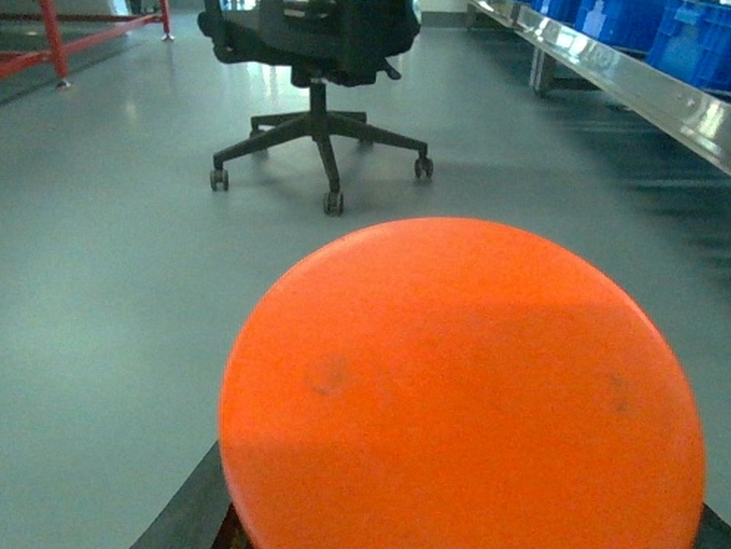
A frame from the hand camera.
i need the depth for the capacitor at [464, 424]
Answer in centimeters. In camera coordinates, the capacitor at [464, 424] has a depth of 6cm.
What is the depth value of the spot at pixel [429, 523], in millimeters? Relative to the camera, the spot at pixel [429, 523] sits at a depth of 60mm.
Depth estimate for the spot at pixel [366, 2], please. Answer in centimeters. The spot at pixel [366, 2] lies at roughly 139cm from the camera.
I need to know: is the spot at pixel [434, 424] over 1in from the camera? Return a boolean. True
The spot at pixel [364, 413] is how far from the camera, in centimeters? Along the camera's viewing axis, the spot at pixel [364, 413] is 6cm out.
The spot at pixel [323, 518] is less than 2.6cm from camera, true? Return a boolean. False
